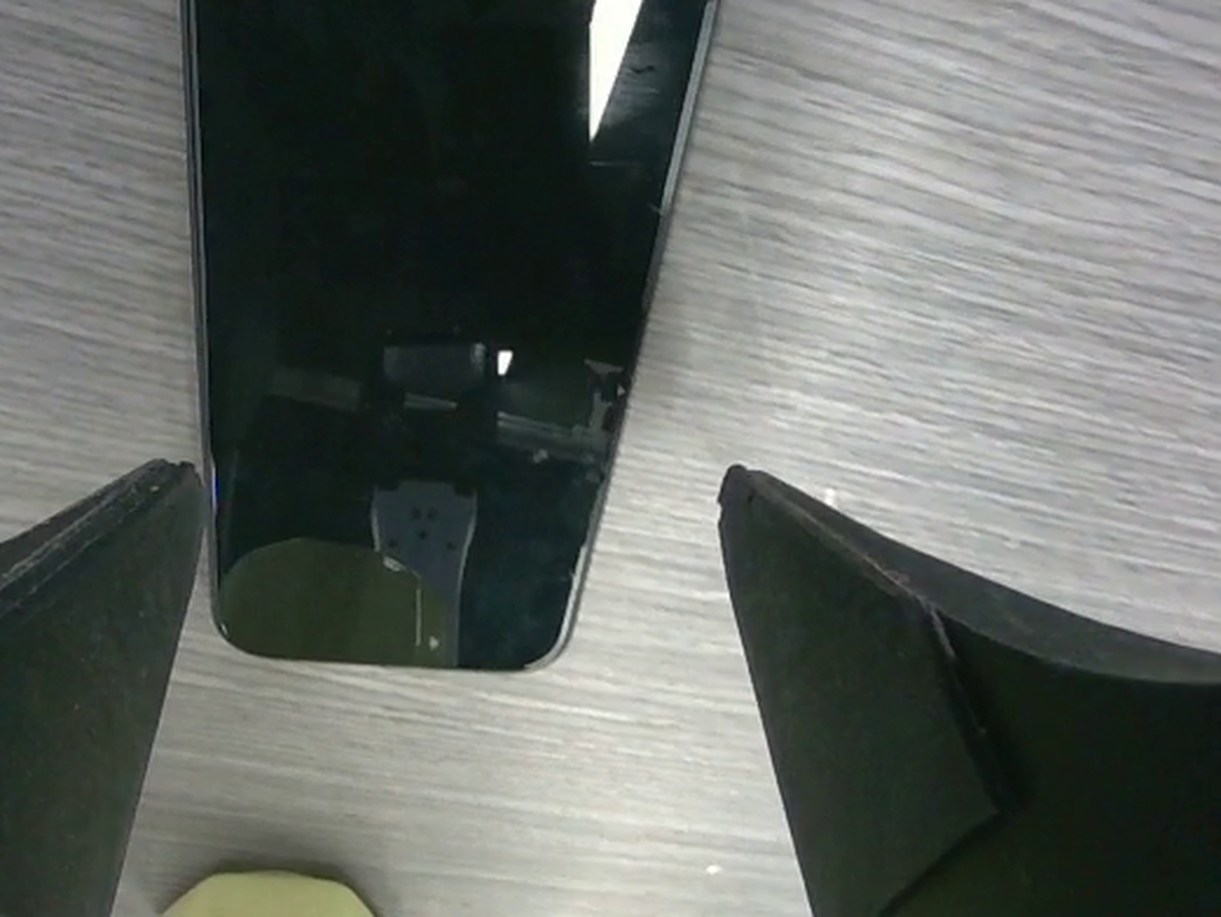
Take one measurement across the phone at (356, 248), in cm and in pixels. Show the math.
Actual span ≈ 7.3 cm
Edge pixels: (194, 228), (651, 285)
Span in pixels = √((651 - 194)² + (285 - 228)²) = 461 px
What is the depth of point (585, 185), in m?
0.141
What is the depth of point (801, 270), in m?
0.154
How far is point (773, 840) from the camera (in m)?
0.235
